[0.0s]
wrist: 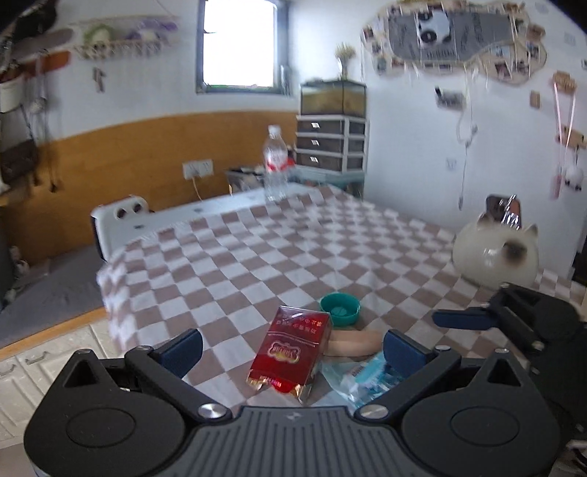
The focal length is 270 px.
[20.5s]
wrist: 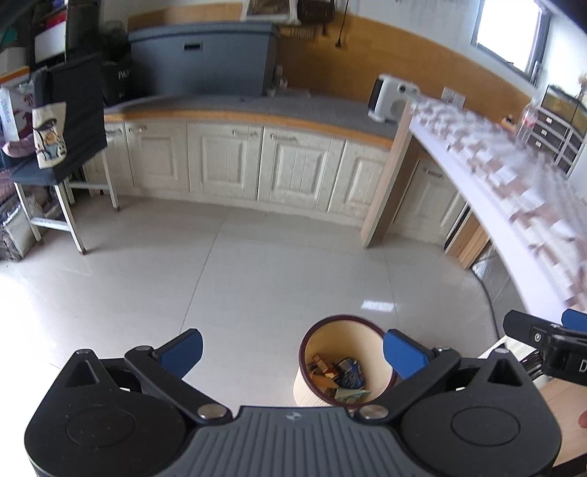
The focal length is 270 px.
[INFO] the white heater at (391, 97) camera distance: 39.2in
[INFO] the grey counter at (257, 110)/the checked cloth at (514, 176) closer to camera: The checked cloth
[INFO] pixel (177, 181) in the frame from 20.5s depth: 48.3in
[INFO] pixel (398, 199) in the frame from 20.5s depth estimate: 44.8in
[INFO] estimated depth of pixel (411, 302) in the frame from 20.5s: 42.1in
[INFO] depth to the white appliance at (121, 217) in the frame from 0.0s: 32.4in
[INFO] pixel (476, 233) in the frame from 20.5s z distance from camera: 46.5in
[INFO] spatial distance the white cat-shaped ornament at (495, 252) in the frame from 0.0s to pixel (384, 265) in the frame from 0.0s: 7.5in
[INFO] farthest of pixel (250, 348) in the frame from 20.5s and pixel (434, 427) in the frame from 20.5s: Pixel (250, 348) in the frame from 20.5s
